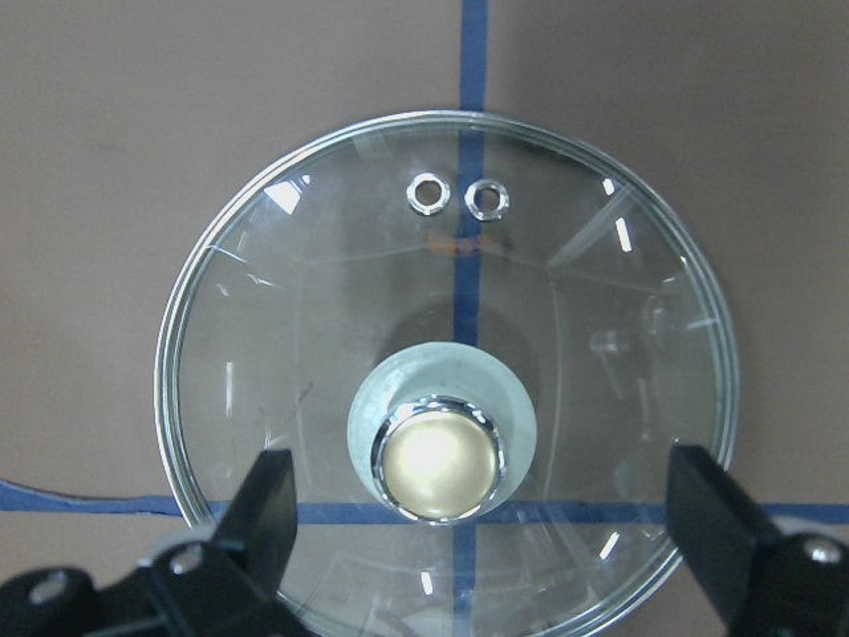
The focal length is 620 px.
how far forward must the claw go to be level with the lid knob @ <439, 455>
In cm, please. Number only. 3.5
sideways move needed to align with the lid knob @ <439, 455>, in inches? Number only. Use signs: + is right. -0.4
